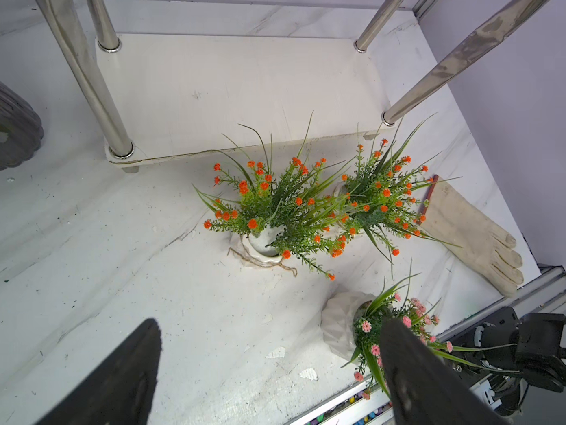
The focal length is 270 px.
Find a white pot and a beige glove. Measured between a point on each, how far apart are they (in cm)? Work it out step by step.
White pot: pixel (340, 310), depth ≈ 39.4 cm
Beige glove: pixel (457, 224), depth ≈ 57.0 cm
Gap across the image ≈ 29.9 cm
Depth gap = 57.0 - 39.4 = 17.6 cm
Straight-line distance = √(gap across the image² + depth gap²) = √(29.9² + 17.6²) = 34.7 cm
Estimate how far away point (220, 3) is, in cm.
60.0
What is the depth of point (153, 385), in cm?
8.6
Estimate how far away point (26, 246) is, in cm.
35.5
